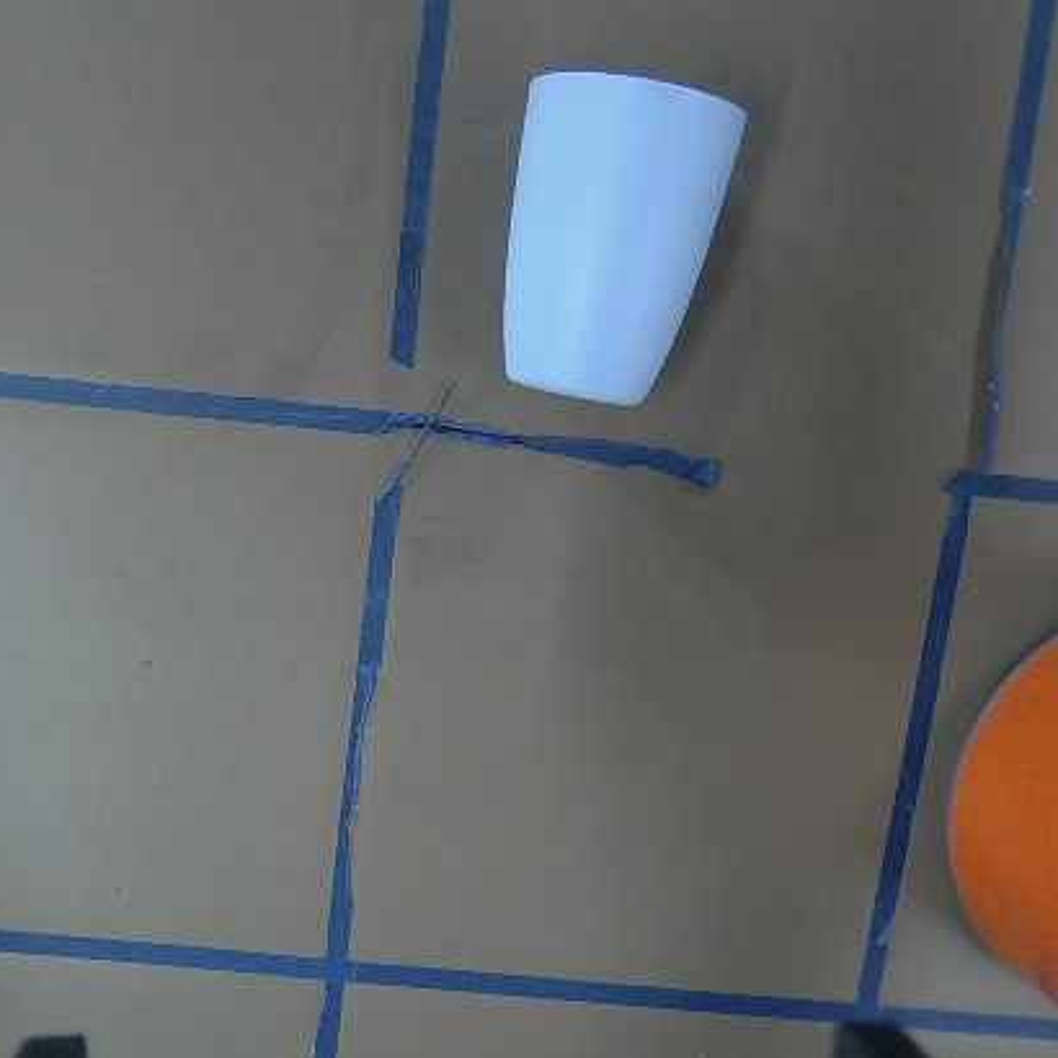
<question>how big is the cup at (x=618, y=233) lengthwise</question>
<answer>roughly 10.9 centimeters</answer>
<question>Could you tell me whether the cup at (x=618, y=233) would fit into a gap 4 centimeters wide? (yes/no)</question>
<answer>no</answer>
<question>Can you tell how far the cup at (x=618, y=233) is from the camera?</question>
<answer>roughly 41.5 centimeters</answer>
